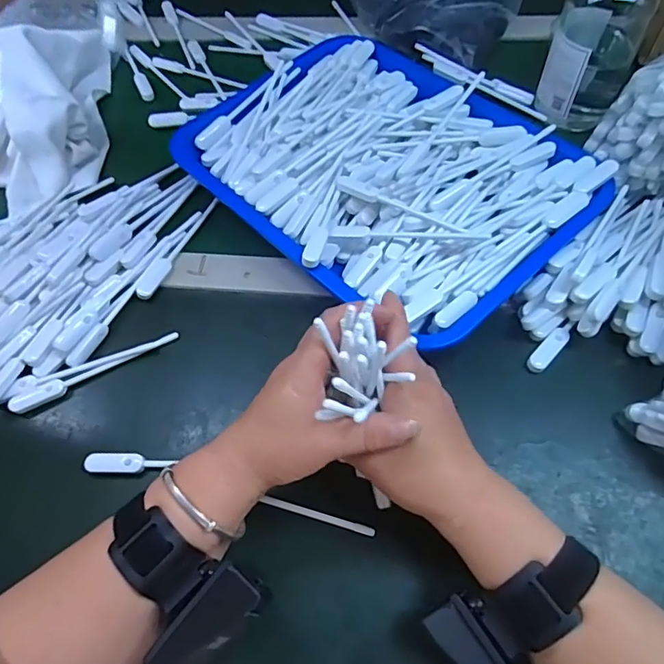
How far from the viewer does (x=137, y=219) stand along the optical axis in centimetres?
50.7

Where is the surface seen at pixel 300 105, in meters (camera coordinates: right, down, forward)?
(-0.032, -0.227, 0.520)

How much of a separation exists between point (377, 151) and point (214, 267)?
0.624 ft

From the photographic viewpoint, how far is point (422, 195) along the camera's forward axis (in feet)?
1.519

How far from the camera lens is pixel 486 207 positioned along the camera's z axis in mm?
452

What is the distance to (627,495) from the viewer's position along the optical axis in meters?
0.362

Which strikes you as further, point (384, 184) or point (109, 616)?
point (384, 184)

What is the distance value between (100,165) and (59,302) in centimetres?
19.6

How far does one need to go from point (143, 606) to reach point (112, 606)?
1.6 centimetres

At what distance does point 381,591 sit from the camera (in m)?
0.342

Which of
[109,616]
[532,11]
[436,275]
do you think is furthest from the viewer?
[532,11]

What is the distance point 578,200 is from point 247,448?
0.345m

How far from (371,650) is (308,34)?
2.203 ft

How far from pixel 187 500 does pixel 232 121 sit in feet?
1.321

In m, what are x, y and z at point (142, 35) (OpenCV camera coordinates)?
(-0.254, -0.396, 0.692)

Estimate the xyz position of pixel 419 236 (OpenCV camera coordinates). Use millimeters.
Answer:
(74, -81, 442)

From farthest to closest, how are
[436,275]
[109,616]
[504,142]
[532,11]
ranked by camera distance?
1. [532,11]
2. [504,142]
3. [436,275]
4. [109,616]

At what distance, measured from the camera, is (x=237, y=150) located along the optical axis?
0.510 metres

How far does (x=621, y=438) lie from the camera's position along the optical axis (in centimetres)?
38.5

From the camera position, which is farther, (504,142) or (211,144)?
(211,144)

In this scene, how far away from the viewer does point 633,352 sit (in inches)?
16.15

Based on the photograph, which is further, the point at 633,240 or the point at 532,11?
the point at 532,11

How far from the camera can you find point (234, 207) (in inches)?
18.84
